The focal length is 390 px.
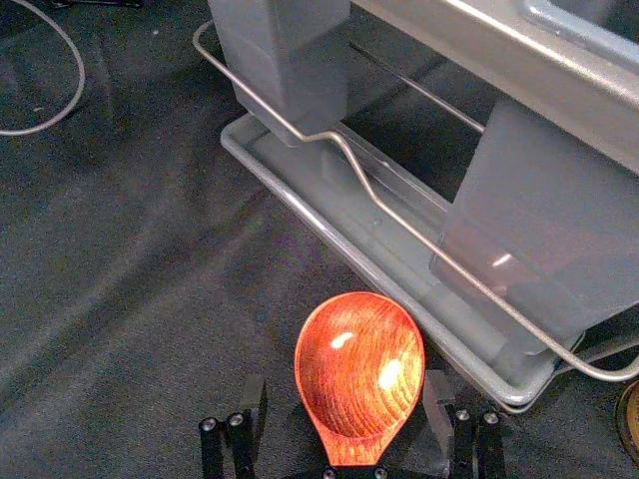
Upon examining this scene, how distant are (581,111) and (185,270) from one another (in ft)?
0.672

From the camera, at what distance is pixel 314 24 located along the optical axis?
165mm

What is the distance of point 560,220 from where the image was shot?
4.29 inches

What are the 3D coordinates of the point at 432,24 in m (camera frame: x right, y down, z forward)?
(0.027, -0.051, 0.091)

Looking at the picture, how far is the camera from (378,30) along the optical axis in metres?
0.333

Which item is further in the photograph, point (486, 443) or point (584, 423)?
point (584, 423)

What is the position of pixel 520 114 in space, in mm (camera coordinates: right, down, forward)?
(51, -32, 98)

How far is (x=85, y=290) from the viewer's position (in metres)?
0.226

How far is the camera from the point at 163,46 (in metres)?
0.330

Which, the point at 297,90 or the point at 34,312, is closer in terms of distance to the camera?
the point at 297,90

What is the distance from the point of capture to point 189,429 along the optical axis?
0.190 m

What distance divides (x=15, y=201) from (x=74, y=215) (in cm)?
4.6

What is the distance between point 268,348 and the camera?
0.677 feet

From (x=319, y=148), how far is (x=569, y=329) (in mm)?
177

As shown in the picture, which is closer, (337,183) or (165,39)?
(337,183)

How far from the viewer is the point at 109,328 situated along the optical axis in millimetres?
215

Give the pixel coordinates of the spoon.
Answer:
[358, 375]

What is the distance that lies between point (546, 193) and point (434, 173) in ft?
0.516
